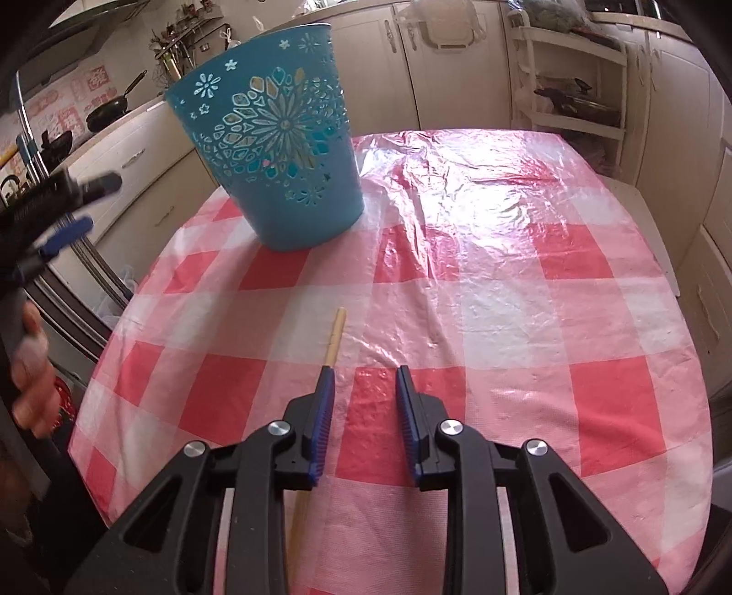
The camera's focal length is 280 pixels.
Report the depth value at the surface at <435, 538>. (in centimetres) 8.0
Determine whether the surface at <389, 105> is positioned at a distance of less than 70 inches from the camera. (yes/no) Yes.
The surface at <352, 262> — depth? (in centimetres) 19.3
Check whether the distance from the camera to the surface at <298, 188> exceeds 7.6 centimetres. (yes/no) Yes.
